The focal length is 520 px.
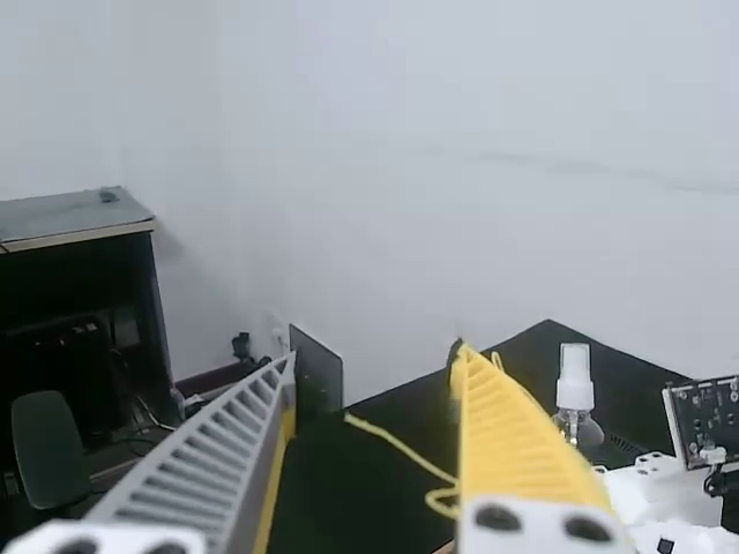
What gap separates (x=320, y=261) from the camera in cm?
124.2

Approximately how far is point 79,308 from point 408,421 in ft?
4.36

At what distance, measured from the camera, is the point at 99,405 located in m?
1.67

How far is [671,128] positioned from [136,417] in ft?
5.44

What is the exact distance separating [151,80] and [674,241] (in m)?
1.37

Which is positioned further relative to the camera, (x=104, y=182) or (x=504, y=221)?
(x=104, y=182)

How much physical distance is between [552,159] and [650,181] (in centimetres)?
12.5

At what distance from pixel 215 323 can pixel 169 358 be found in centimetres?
19.0

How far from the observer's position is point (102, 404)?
1.68 m

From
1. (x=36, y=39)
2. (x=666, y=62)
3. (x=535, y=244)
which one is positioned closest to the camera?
(x=666, y=62)

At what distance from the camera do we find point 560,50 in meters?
0.63

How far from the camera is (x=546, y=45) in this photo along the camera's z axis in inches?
25.41

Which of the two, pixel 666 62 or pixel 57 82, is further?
pixel 57 82

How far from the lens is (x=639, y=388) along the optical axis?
64.2 centimetres

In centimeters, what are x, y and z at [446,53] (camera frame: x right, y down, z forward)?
(13.5, -32.2, 77.4)

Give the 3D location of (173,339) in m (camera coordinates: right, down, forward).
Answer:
(-0.597, 0.223, 1.740)

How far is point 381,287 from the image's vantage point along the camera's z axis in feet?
3.51

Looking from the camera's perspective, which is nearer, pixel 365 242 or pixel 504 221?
pixel 504 221

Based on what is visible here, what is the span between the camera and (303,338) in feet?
4.70

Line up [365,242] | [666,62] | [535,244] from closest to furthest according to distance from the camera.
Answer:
[666,62] < [535,244] < [365,242]

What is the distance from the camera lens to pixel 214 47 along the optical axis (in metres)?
1.43

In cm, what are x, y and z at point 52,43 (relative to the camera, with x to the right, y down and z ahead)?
(-80.5, -61.2, 140.2)

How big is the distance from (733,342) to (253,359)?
4.744 ft
